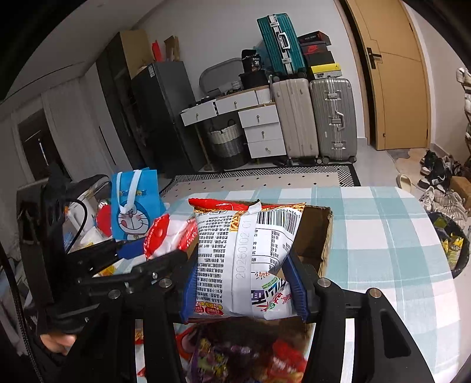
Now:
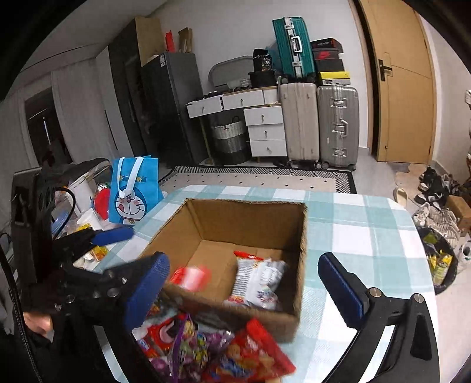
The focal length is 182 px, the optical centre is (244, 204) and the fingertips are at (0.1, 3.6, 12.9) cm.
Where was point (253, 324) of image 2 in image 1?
[280, 344]
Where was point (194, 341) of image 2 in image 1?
[211, 358]
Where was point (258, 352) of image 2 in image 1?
[285, 370]
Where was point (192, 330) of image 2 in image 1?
[208, 347]
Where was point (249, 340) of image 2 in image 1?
[276, 361]
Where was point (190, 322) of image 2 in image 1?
[205, 339]
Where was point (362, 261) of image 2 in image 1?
[378, 255]
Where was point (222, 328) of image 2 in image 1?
[244, 345]
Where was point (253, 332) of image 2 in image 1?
[280, 352]
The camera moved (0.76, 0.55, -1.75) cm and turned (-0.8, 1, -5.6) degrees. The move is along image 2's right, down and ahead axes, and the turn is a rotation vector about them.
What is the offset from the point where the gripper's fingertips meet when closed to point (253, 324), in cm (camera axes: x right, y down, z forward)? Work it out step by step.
Match in image 1: (280, 344)
Lens distortion: too large to triangulate
Depth ≈ 13.3 cm
Right of the camera ≈ 0.8 cm
Down from the camera ≈ 10.4 cm
Offset = (right, down, depth) - fingertips = (0.8, 10.4, 13.3) - (0.1, 3.6, 12.9) = (0.7, 6.8, 0.4) cm
Between the fingers? no
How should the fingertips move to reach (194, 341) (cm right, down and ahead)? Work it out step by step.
Match in image 1: (211, 358)
Lens distortion: too large to triangulate
Depth ≈ 16.2 cm
Right of the camera ≈ -5.9 cm
Down from the camera ≈ 16.2 cm
Offset = (right, down, depth) - fingertips = (-5.9, 16.2, 16.2) - (0.1, 3.6, 12.9) = (-6.0, 12.6, 3.3) cm
Between the fingers? no
